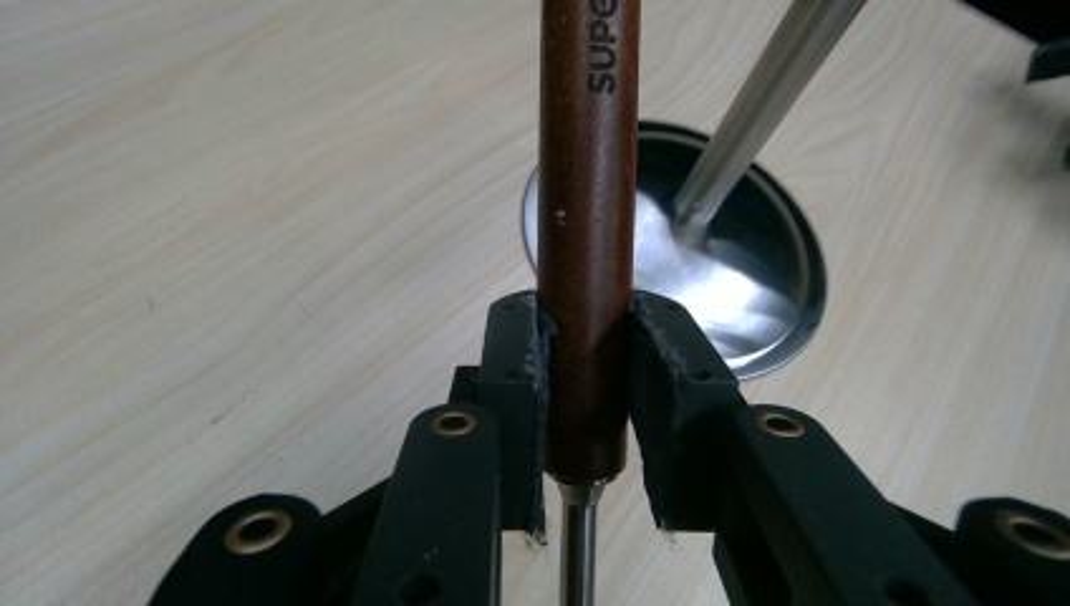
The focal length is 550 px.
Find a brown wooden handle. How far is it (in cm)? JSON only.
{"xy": [589, 84], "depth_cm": 9.1}
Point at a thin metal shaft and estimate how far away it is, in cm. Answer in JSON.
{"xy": [755, 122], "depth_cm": 19.7}
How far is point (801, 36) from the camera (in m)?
0.169
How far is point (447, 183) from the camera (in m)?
0.248
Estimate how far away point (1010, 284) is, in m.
0.289
